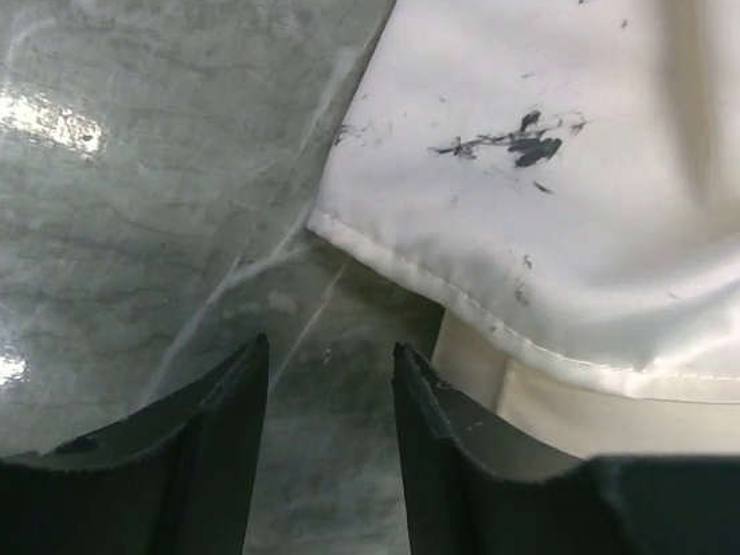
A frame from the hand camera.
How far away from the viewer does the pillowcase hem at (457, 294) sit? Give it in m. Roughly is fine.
0.13 m
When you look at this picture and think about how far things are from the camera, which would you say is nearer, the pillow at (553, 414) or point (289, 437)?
The pillow at (553, 414)
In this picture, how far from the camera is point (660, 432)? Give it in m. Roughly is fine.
0.12 m
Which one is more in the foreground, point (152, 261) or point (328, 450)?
Point (152, 261)
